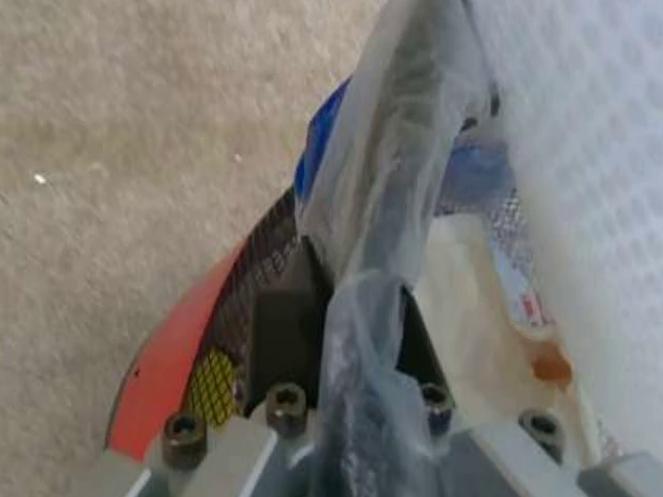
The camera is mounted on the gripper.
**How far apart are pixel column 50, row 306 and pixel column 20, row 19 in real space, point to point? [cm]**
17.9 centimeters

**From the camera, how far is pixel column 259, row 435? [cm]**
8.5 centimeters

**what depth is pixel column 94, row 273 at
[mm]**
349 millimeters

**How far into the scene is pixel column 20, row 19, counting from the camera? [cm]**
37.8 centimeters

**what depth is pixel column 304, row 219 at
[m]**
0.142 meters

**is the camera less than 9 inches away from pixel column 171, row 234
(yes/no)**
No

